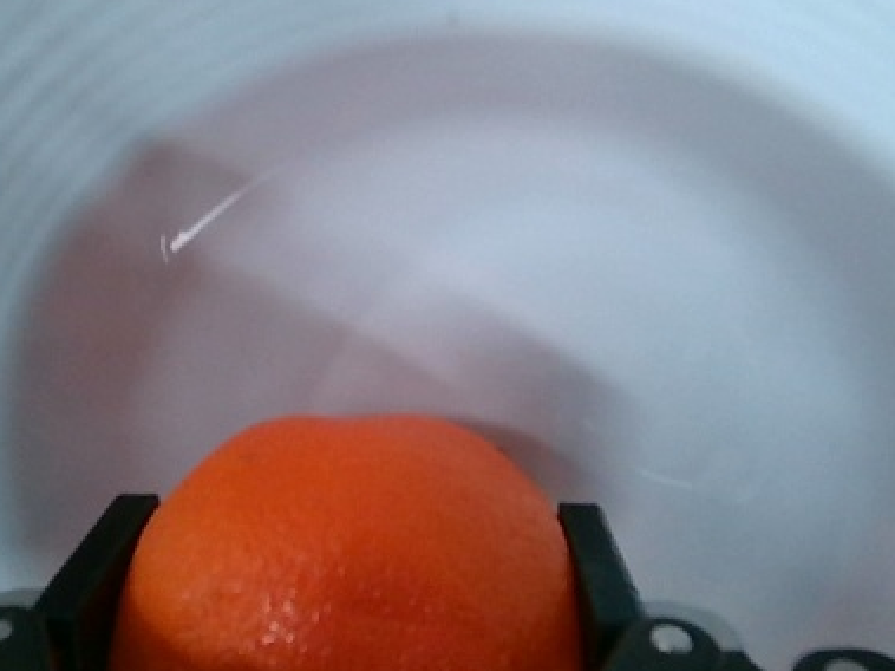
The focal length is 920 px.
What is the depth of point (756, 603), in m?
0.162
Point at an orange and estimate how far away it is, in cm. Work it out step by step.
Position in the image: (348, 606)
Opposite edges: (123, 597), (572, 597)
Size in pixels = 572 - 123 = 449 px
Real size ≈ 6.1 cm
Depth = focal length × real size / size in pixels = 920 × 6.1 / 449 = 12.5 cm
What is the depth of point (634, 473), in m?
0.156
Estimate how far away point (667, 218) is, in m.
0.139
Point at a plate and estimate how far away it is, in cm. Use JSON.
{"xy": [641, 121], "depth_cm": 13.5}
